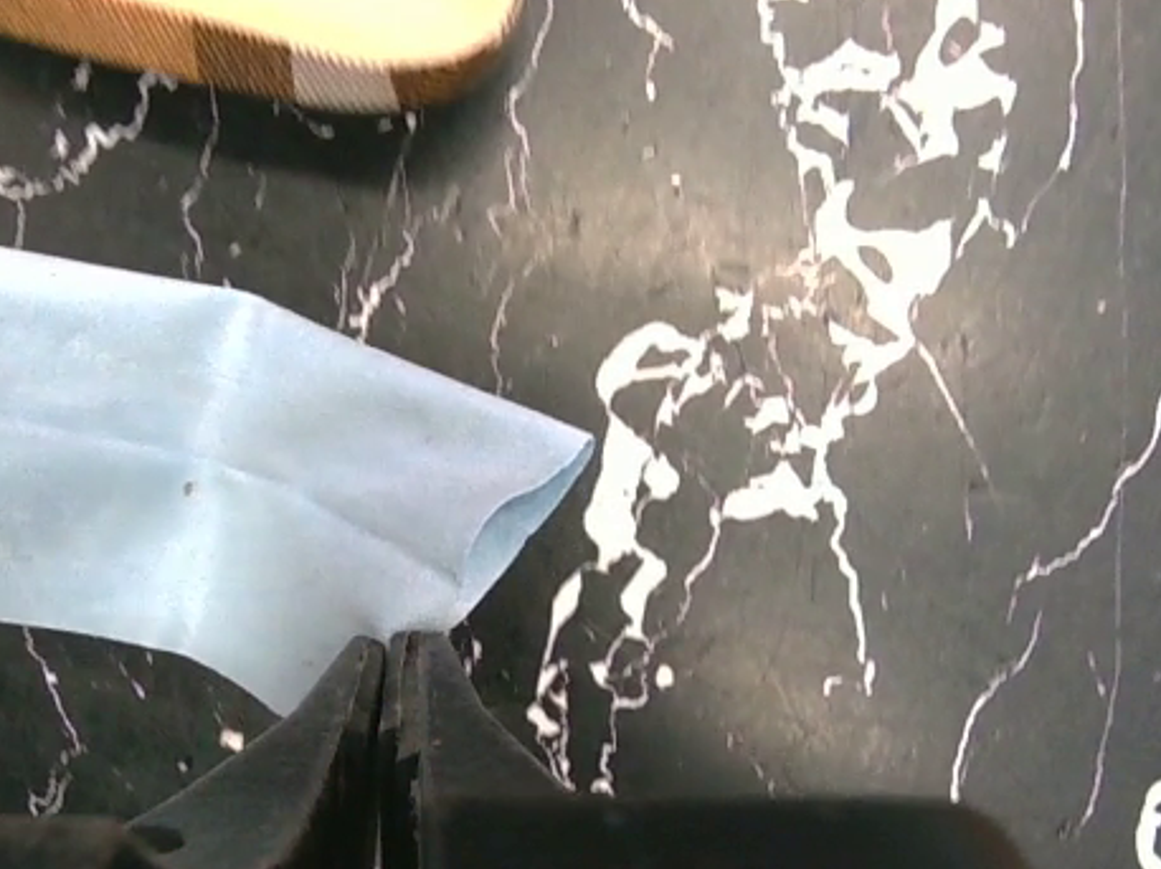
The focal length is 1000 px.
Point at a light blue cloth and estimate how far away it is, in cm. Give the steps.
Location: (145, 459)
Opposite edges: (128, 642), (234, 293)
Span in the image = √((234 - 128)² + (642 - 293)²) = 365 px
Actual span ≈ 6.4 cm
Depth = focal length × actual span / span in the image = 1000 × 6.4 / 365 = 17.5 cm
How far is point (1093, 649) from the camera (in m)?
0.21
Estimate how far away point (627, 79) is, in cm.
19.6
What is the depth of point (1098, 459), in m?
0.20
